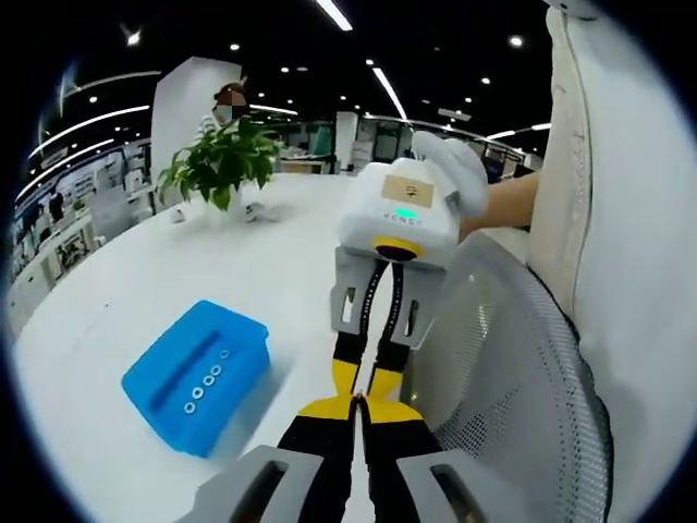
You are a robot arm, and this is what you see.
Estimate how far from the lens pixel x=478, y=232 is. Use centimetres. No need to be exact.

~30 centimetres.

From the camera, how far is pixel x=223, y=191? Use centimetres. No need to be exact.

~51 centimetres.

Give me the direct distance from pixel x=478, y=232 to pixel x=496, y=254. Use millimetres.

~60 millimetres.

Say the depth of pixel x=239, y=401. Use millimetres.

~197 millimetres.

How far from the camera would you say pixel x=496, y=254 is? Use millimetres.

~258 millimetres.

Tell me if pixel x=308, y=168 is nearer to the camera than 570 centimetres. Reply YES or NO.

YES.

